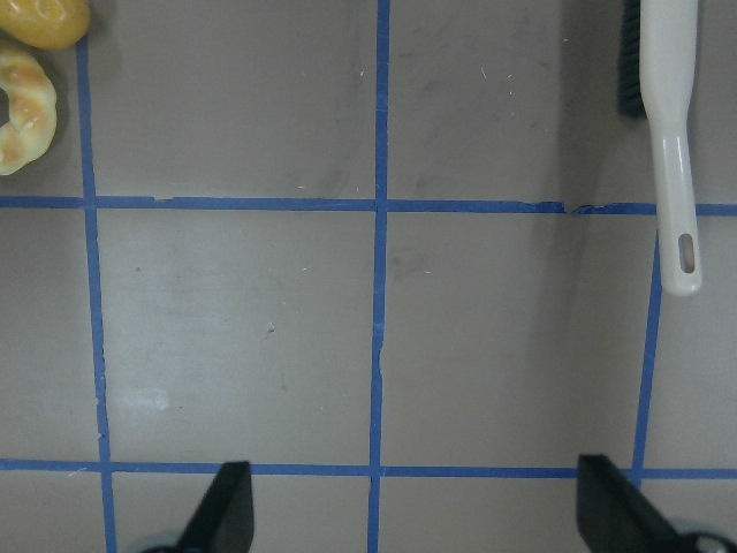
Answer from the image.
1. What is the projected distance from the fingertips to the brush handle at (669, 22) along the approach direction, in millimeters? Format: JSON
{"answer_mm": 242}
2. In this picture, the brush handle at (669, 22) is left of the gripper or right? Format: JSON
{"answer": "right"}
